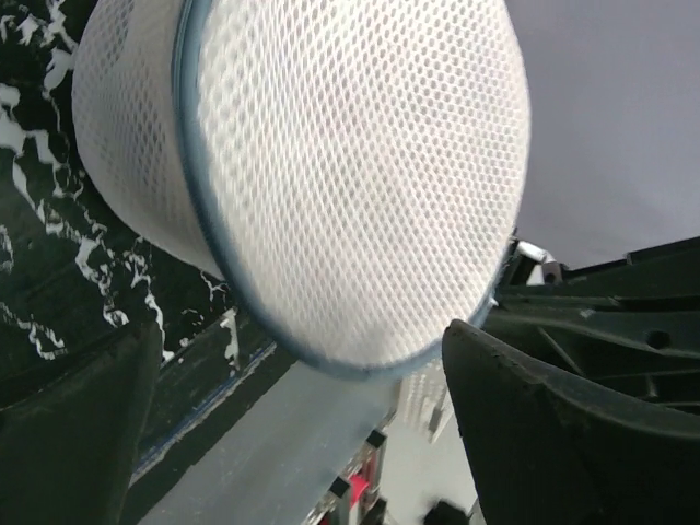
Seen from the camera, which is farther off, point x=133, y=442 or point x=433, y=451? Reply in plain English. Of point x=133, y=442 and point x=433, y=451, the more remote from the camera is point x=433, y=451.
Estimate the camera's range to point x=458, y=69. (in inches) No need to be exact. Reply in plain English. Point x=458, y=69 lies at roughly 7 inches from the camera.
How far is point x=357, y=278 from where the picture was taken (inches)? No need to be exact. Reply in plain English. From the viewpoint of this photo, point x=357, y=278 is 6 inches away.
How far would I have to move to get from point x=605, y=182 to point x=119, y=293 in a straight line (inches)? No need to be exact. Reply in plain English. From point x=605, y=182 to point x=119, y=293 it is 24 inches.
